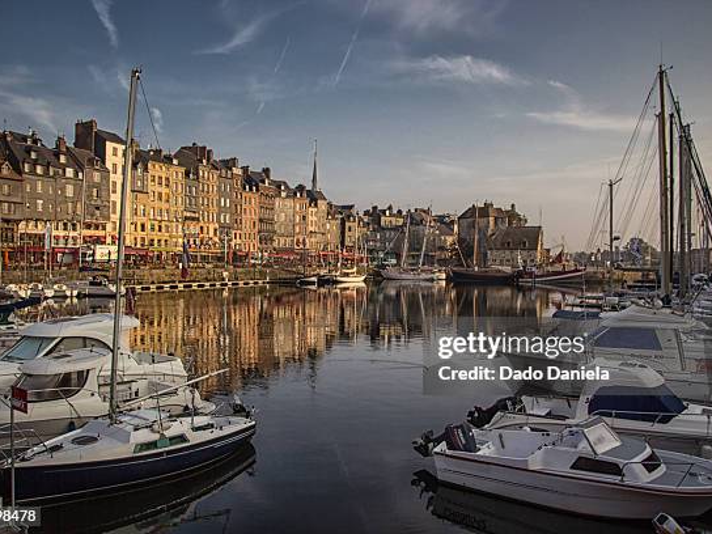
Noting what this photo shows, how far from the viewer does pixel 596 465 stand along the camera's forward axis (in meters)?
14.2

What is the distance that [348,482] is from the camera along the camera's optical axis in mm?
16920

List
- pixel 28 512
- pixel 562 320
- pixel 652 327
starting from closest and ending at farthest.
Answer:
pixel 28 512 → pixel 652 327 → pixel 562 320

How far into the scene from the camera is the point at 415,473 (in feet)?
58.0

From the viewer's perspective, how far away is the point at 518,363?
26.9 m

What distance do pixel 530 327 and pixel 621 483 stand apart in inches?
1437

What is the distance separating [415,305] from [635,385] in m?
54.9

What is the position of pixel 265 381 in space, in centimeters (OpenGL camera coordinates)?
(-423, -533, -2906)

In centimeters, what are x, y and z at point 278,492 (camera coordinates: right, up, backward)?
(-202, -585, -1620)

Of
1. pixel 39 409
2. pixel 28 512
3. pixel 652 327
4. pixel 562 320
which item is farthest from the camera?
pixel 562 320

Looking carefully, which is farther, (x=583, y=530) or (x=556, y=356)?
(x=556, y=356)

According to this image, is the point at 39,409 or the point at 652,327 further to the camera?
the point at 652,327

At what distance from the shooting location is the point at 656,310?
24239mm

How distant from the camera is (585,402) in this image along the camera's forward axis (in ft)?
58.9

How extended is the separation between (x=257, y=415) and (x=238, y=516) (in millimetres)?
8231

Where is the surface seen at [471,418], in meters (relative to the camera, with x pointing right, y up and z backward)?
(3.69, -4.82, -19.97)

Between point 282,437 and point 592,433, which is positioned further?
point 282,437

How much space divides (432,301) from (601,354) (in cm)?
5633

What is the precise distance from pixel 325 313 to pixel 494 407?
135 feet

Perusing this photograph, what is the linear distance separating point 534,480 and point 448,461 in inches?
91.6

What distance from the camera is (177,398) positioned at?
21293mm

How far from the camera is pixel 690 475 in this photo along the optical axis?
46.4ft

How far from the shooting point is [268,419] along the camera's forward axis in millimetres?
22848
